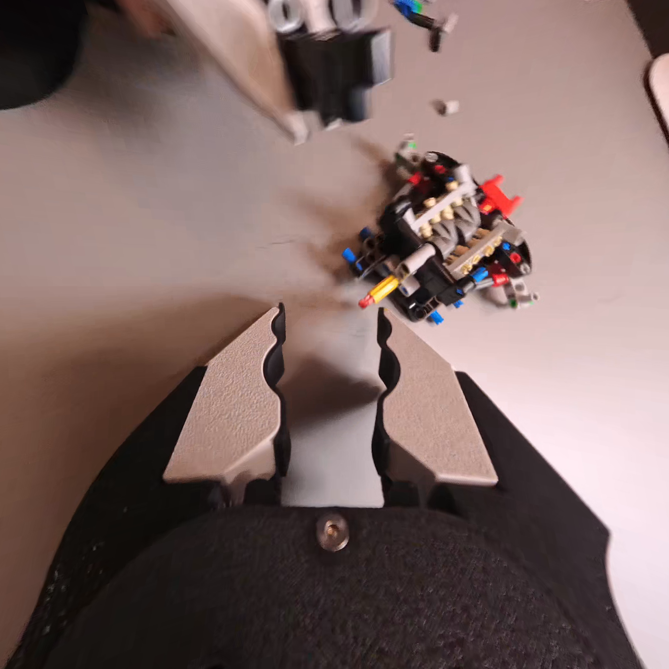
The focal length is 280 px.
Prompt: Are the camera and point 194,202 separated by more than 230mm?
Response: no

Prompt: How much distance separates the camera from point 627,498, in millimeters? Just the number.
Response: 170

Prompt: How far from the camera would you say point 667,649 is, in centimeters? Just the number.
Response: 16.0

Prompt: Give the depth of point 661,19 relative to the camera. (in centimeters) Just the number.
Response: 23.2

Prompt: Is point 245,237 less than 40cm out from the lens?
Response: yes

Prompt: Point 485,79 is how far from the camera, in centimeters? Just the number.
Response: 20.1

